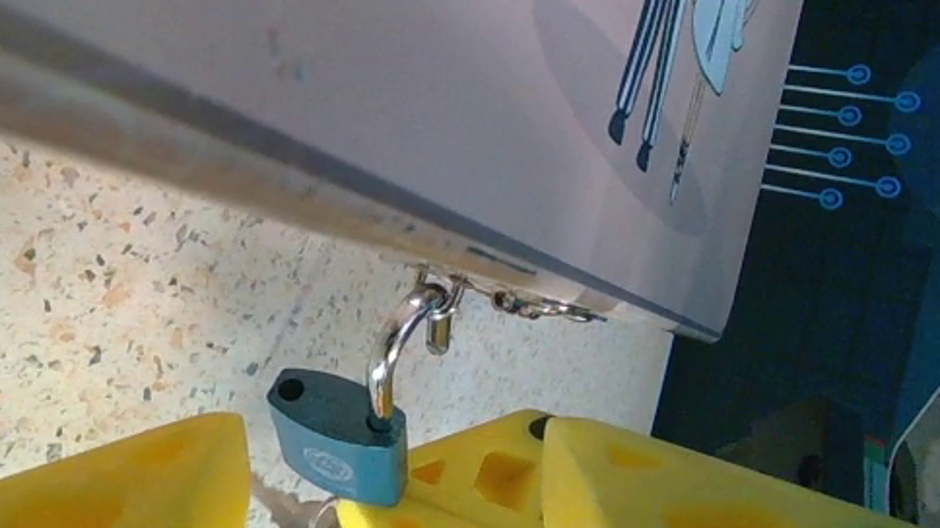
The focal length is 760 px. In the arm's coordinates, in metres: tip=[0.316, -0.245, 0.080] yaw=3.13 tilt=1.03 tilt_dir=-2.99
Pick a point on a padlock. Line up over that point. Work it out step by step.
Padlock: at (336, 439)
Spot straight below the gripper: (50, 308)
Gap right in the picture ≈ 0.022 m
Gap up in the picture ≈ -0.024 m
Picture right, in the arm's axes = (cos(yaw), sin(yaw)) = (cos(3.13), sin(3.13)) = (-1.000, 0.012)
Picture up, in the arm's axes = (-sin(yaw), cos(yaw)) = (-0.012, -1.000)
Move = gap right × picture right + gap up × picture up = 0.022 × (-1.000, 0.012) + (-0.024) × (-0.012, -1.000) = (-0.022, 0.024) m
Goal = tip + move = (0.316, -0.245) + (-0.022, 0.024) = (0.294, -0.221) m
Distance to move = √((-0.022)² + 0.024²) = 0.033 m
Lined up already (within 0.02 m)? 0.033 ≥ 0.02, so no
